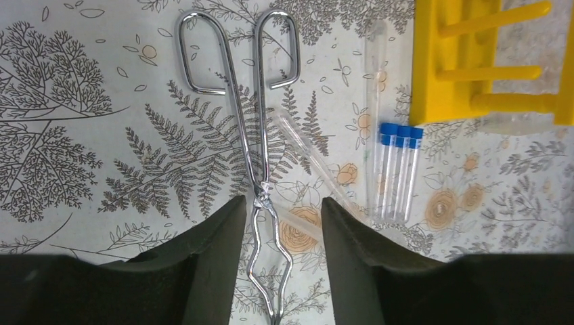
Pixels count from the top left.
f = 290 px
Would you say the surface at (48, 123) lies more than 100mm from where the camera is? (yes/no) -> yes
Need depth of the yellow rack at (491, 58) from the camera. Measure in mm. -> 242mm
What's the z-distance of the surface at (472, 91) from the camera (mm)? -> 241mm
